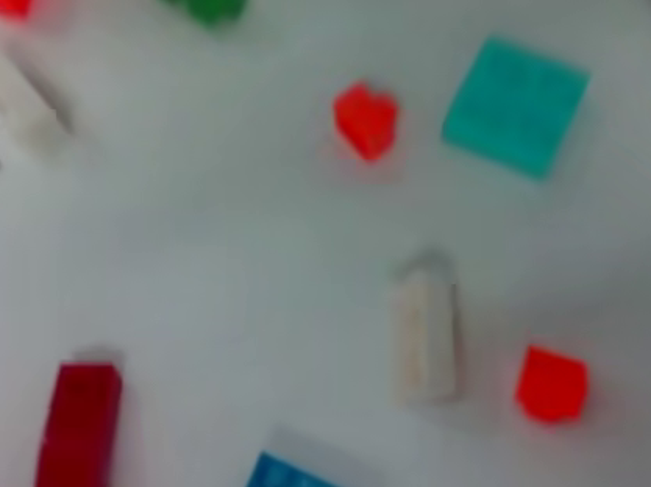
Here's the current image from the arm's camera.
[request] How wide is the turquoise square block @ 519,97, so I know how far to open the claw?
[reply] 3.1 cm
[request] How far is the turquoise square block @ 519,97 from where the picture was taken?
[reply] 26.7 cm
